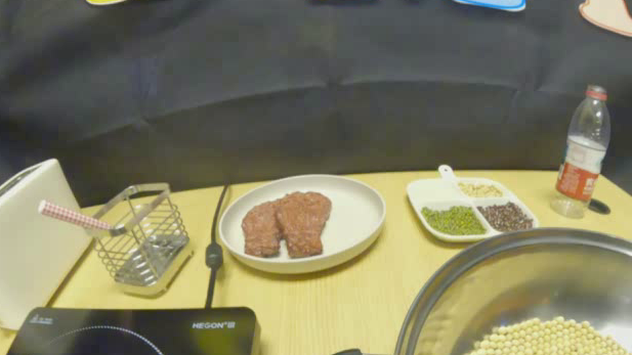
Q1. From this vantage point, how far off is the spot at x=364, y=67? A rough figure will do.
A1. 50 centimetres

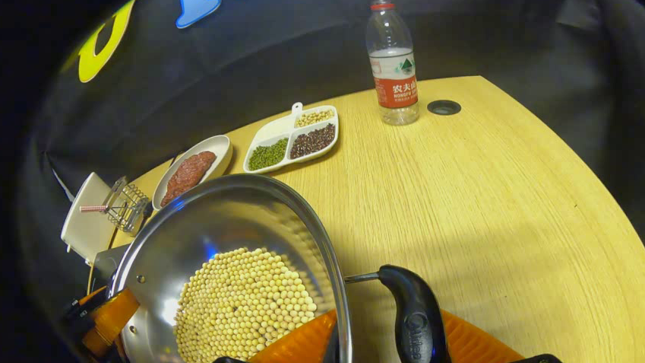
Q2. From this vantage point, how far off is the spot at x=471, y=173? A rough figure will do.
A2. 24 centimetres

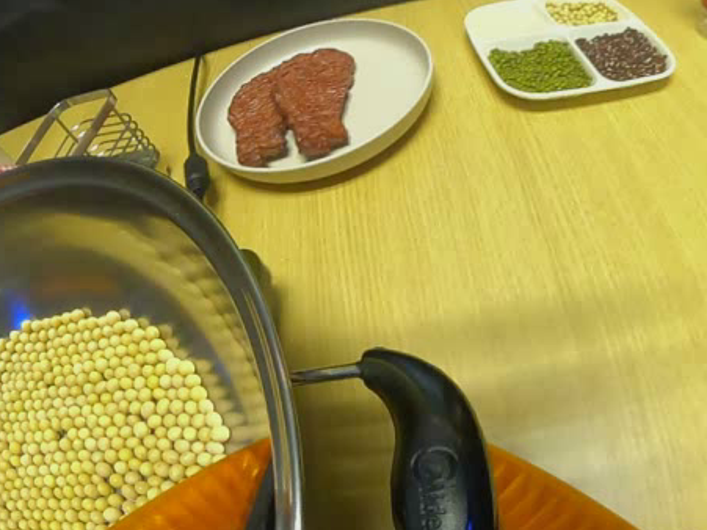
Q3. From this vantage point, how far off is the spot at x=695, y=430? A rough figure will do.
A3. 20 centimetres

